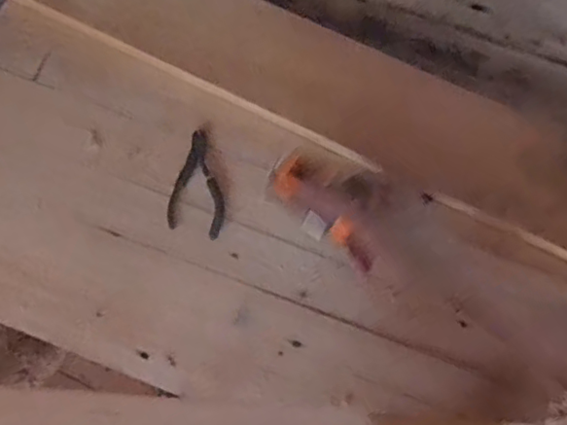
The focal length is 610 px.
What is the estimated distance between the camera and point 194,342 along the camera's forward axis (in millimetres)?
534

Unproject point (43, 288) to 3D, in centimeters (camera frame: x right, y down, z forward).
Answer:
(-21.0, 6.6, 54.9)

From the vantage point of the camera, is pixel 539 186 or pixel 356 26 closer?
pixel 539 186

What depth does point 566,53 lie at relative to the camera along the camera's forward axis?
0.60m

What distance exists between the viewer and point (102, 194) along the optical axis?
22.36 inches

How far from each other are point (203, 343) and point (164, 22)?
1.021ft

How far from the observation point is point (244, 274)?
1.791 ft

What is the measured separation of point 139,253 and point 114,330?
7.0 cm

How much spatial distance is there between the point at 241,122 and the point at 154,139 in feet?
0.28

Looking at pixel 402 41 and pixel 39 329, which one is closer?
pixel 39 329

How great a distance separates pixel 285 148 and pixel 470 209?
0.18m

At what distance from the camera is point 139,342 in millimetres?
536

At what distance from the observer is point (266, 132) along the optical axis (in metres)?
0.57

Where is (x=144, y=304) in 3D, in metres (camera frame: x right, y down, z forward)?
(-0.122, 0.081, 0.545)

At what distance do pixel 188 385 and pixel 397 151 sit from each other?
27.6cm

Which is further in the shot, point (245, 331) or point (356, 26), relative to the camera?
point (356, 26)

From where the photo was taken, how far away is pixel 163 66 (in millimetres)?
595

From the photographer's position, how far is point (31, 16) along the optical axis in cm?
61.1

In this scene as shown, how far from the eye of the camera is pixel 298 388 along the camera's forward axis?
0.52m

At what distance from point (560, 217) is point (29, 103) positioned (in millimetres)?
510

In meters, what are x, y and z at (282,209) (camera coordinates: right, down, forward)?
(-0.001, -0.003, 0.557)
